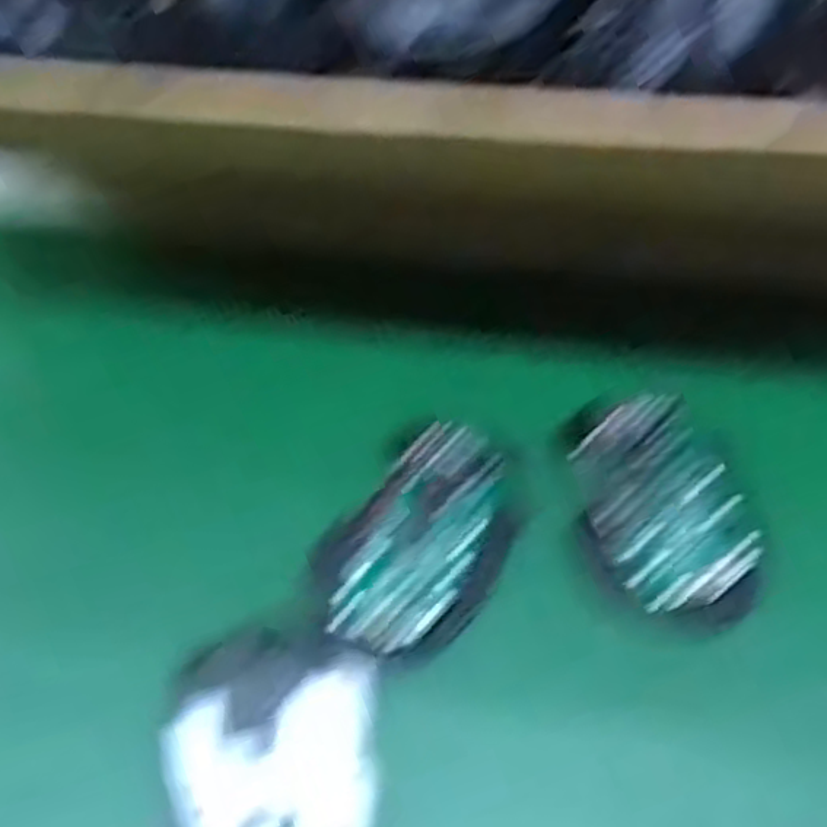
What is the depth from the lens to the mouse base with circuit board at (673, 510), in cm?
40.5
